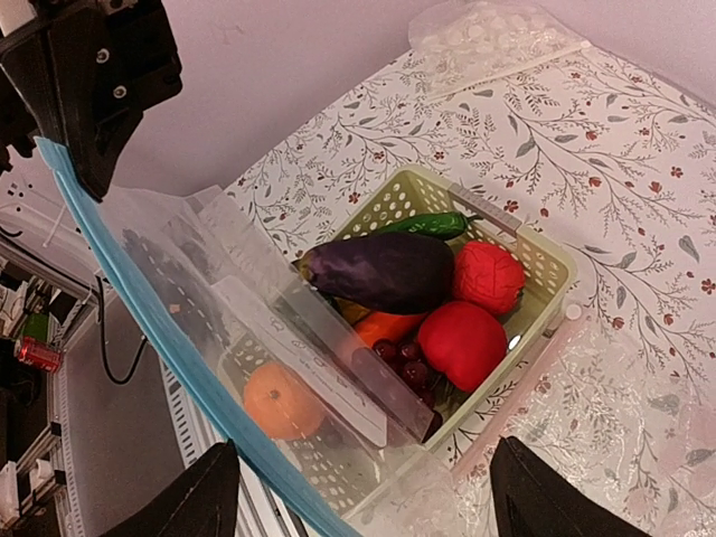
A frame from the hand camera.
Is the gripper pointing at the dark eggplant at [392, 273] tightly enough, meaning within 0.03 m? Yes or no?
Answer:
No
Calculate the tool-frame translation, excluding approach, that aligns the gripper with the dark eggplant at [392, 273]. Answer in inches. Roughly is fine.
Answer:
1 in right; 2 in down
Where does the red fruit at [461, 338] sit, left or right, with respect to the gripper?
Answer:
Right
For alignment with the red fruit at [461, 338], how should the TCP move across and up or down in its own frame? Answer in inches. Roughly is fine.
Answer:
3 in right; 3 in down
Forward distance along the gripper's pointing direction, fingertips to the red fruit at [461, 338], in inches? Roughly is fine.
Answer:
About 7 in
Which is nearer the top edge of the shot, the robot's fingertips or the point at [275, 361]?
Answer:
The point at [275, 361]
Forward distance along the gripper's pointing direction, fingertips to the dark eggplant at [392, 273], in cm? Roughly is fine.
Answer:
About 22 cm
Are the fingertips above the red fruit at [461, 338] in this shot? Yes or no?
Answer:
No
